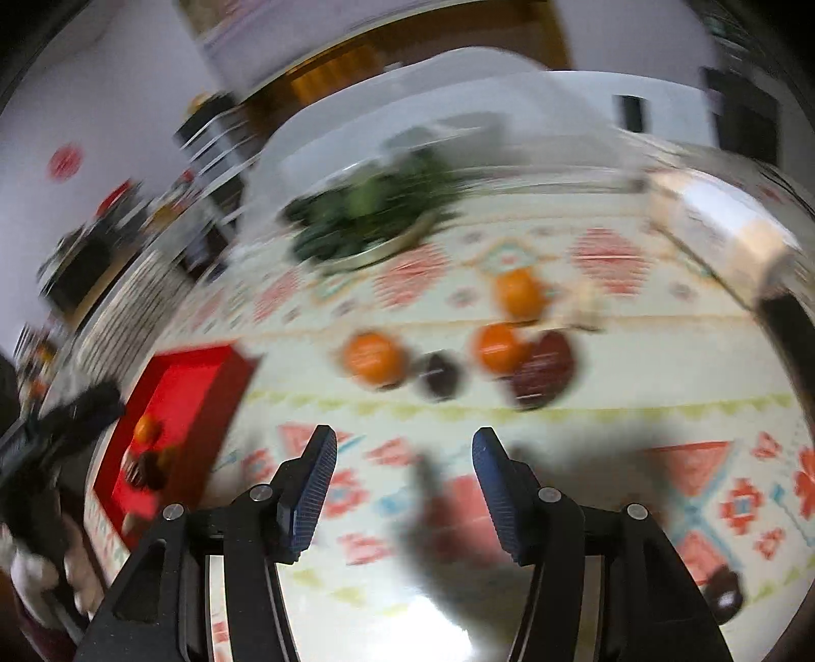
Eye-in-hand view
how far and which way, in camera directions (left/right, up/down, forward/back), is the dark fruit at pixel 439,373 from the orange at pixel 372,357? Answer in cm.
4 centimeters right / 1 centimeter down / 2 centimeters back

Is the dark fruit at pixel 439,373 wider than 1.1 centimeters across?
yes

